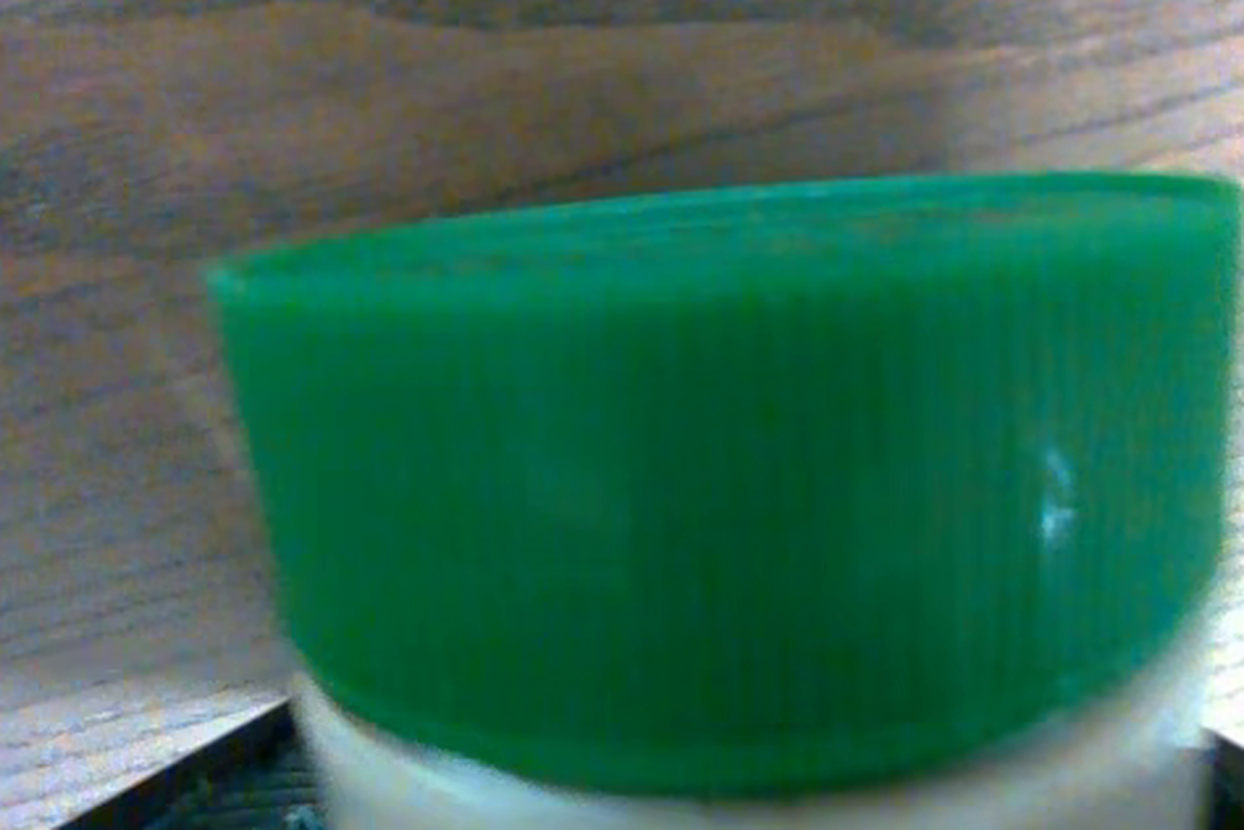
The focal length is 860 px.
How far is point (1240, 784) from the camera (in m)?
0.071
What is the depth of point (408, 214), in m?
0.087
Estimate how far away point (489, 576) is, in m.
0.086
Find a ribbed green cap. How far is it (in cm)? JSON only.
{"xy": [738, 466], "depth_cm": 8.4}
